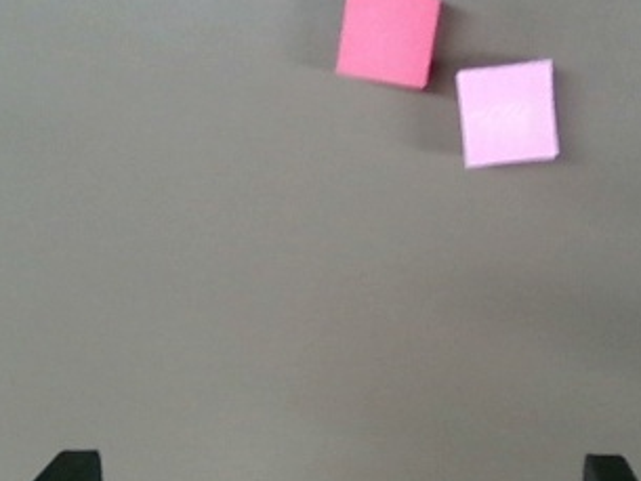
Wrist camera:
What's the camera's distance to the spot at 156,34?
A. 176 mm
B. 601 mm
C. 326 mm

B.

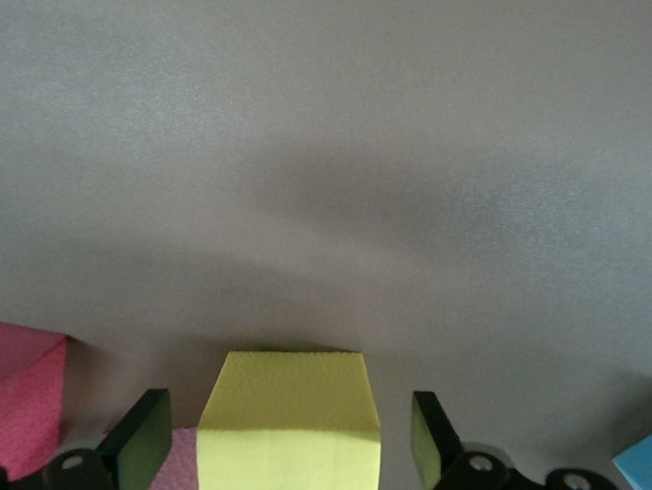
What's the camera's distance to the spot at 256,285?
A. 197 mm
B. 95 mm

A.

